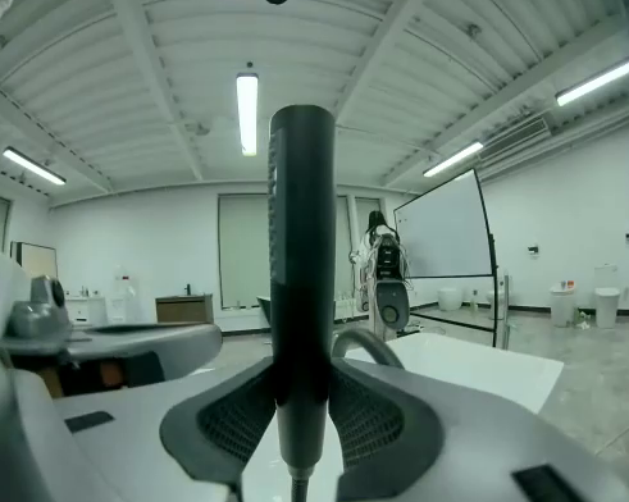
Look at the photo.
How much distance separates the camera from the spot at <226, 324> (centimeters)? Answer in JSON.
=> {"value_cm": 384.9}
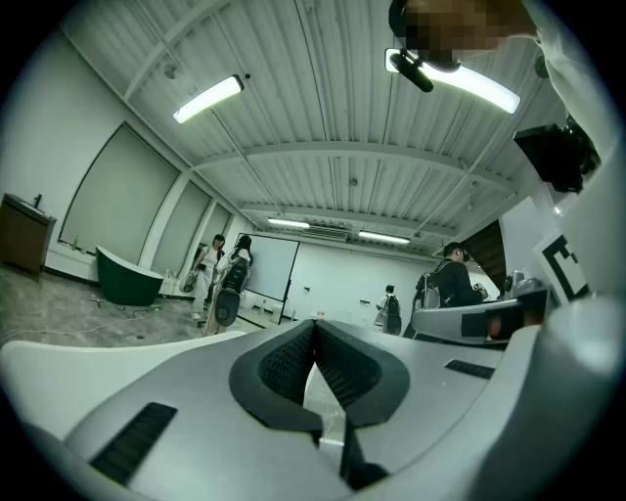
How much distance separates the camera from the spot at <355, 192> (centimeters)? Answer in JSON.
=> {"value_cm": 376.7}
